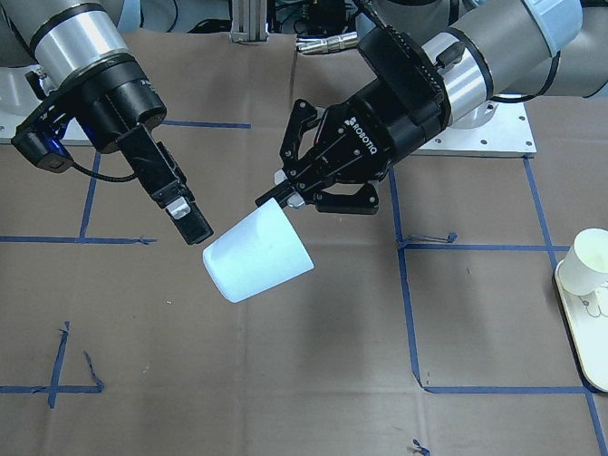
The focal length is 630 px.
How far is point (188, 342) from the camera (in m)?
0.882
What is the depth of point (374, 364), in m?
0.878
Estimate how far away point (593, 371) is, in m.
0.890
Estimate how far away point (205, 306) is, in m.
0.912
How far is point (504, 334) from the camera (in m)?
0.913
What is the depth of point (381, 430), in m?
0.835
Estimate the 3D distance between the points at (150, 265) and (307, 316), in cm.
24.8
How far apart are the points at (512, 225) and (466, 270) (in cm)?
12.5
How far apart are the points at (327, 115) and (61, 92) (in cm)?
23.7
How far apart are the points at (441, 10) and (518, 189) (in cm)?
31.2
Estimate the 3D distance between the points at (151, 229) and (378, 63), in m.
0.557
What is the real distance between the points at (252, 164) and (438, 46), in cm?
52.7
